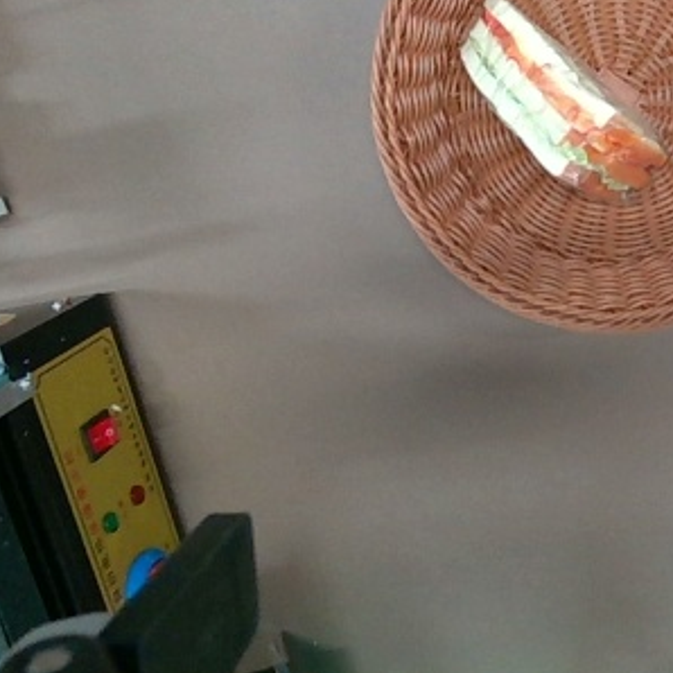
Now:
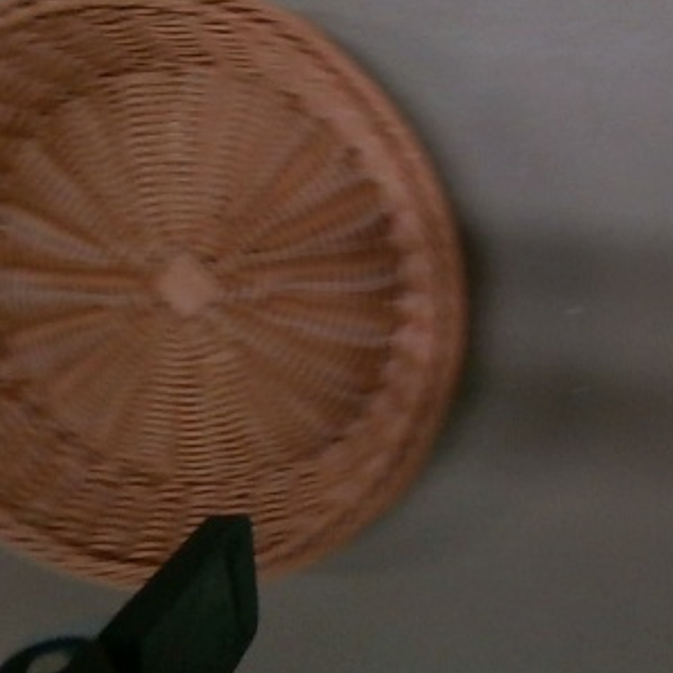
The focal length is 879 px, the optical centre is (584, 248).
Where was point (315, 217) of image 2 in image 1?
out of view
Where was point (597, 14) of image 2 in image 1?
out of view
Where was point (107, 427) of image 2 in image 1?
[567, 229]
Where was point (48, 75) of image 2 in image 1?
out of view
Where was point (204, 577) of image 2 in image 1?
on the gripper
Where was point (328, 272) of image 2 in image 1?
out of view
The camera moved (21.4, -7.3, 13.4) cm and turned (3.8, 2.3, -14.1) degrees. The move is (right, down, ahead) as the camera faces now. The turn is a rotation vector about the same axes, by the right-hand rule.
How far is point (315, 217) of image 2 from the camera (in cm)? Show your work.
Same point in image 1: out of view, so can't triangulate
Depth ≈ 43.6 cm
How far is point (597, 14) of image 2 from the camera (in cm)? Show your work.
Same point in image 1: out of view, so can't triangulate
Depth ≈ 43.2 cm
